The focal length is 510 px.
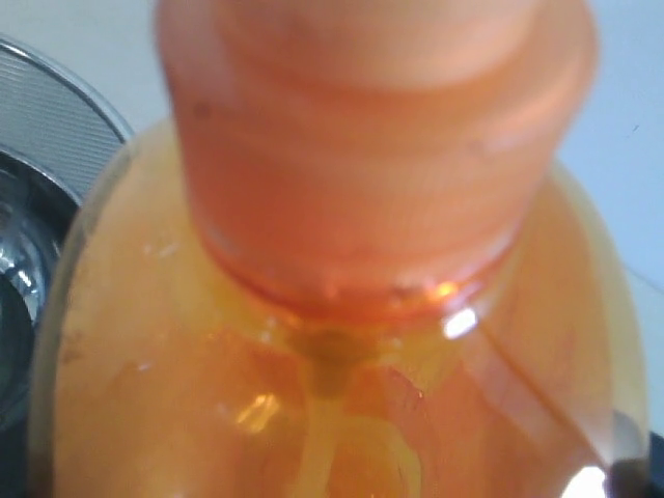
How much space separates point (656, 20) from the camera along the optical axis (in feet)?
1.012

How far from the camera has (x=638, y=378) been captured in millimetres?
339

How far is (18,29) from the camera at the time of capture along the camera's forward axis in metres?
0.312

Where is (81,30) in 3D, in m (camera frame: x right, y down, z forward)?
(-0.159, -0.125, 0.330)

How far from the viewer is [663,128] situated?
0.344 metres

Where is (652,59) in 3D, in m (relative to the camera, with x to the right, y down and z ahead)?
(0.201, -0.104, 0.323)

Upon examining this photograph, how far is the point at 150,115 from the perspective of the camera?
313mm

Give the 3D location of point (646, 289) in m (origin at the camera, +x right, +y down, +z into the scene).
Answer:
(0.238, 0.048, 0.389)

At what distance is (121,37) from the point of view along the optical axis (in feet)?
1.113

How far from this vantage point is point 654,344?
1.180 ft

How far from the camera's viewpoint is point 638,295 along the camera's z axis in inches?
15.08

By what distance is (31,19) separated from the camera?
1.050 ft
